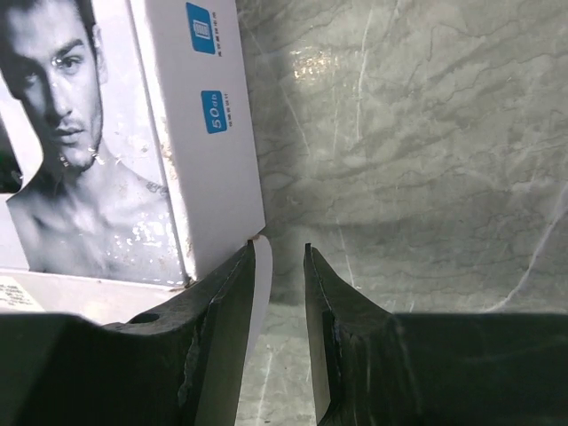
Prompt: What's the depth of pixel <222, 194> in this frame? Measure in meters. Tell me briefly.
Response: From the lens, pixel <222, 194> is about 0.137 meters away.

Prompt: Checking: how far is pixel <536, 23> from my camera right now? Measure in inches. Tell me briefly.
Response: From the lens, pixel <536, 23> is about 4.6 inches away.

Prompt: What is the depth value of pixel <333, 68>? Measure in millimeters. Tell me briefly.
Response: Relative to the camera, pixel <333, 68> sits at a depth of 145 millimeters.

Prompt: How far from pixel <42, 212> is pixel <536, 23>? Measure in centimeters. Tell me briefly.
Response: Pixel <536, 23> and pixel <42, 212> are 19.6 centimeters apart.

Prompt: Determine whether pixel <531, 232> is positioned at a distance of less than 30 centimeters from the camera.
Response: Yep

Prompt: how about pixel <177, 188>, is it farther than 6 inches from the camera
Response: Nope

